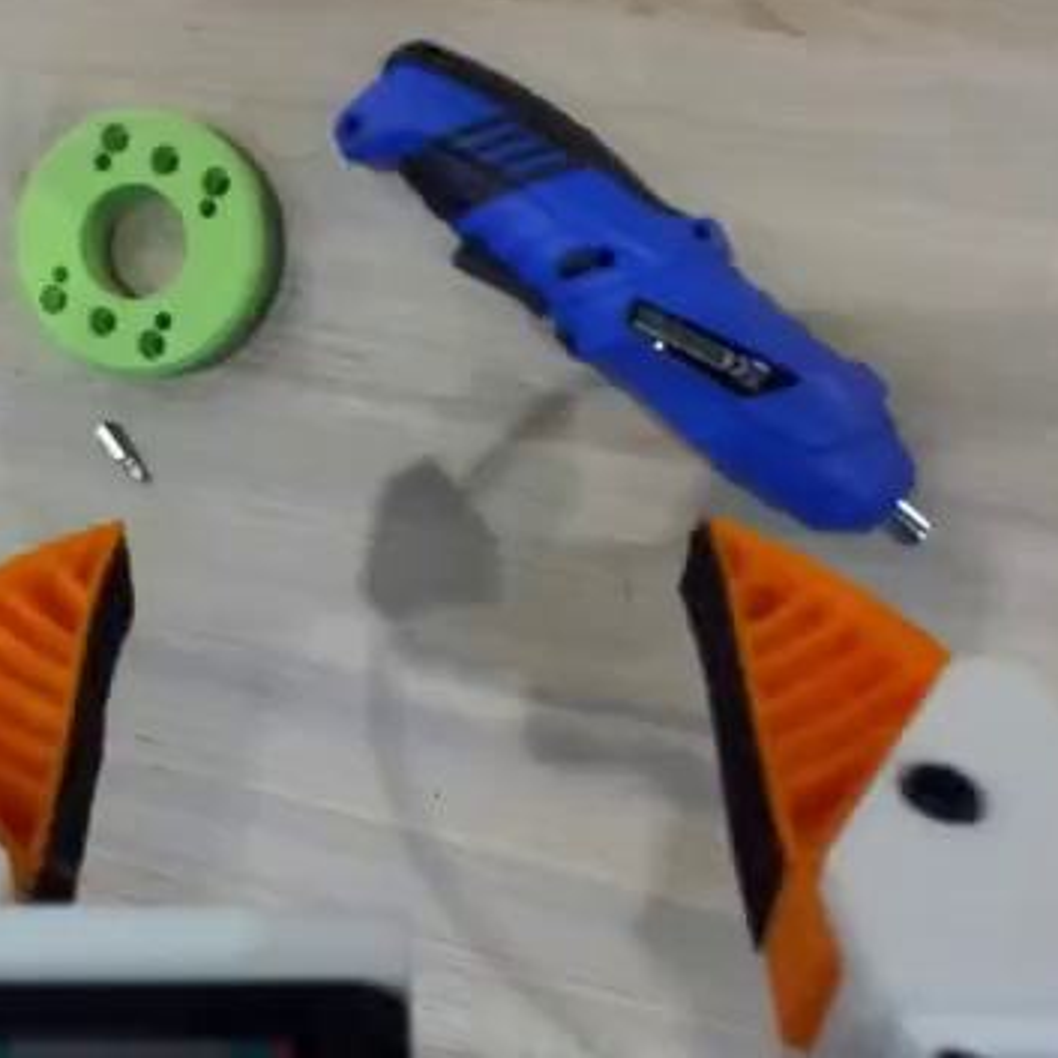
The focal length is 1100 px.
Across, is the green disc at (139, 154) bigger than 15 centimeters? nope
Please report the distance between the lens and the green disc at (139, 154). 36.0 centimeters
